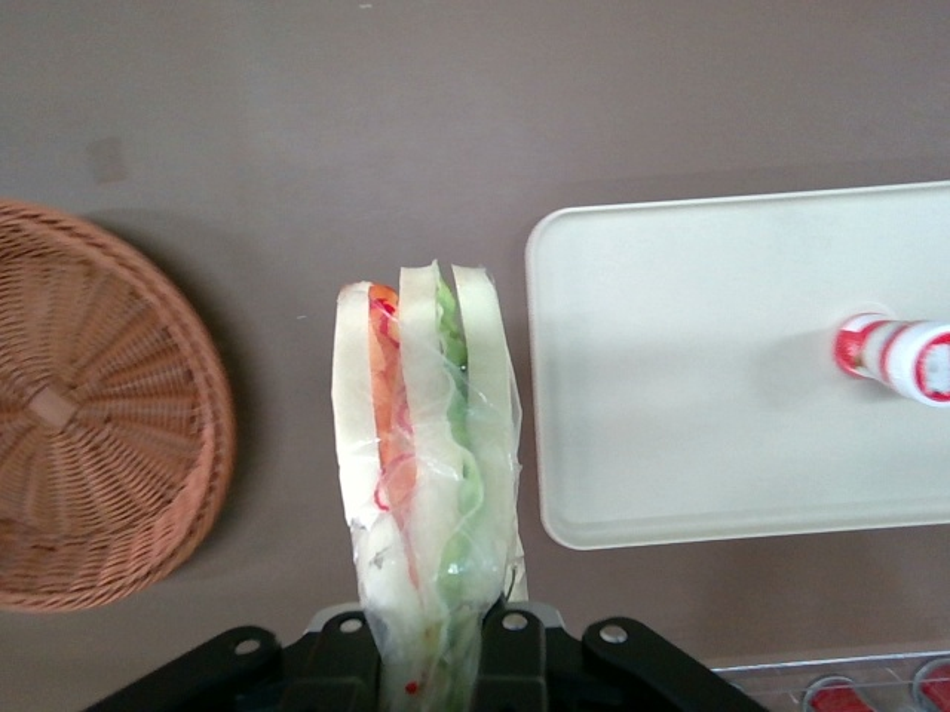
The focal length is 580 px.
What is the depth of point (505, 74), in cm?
40.2
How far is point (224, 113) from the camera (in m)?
0.406
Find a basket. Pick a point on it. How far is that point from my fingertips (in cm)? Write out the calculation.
Where the fingertips would meet: at (436, 548), depth ≈ 16.3 cm
Basket: at (116, 419), depth ≈ 43.2 cm
Forward = object depth − fingertip depth = 43.2 − 16.3 = 26.9 cm
Right of the fingertips ≈ -26.2 cm
Down from the fingertips ≈ -1.1 cm
Straight-line distance = √(forward² + right² + down²) = √(26.9² + (-26.2)² + (-1.1)²) = 37.6 cm
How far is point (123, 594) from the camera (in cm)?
41.6
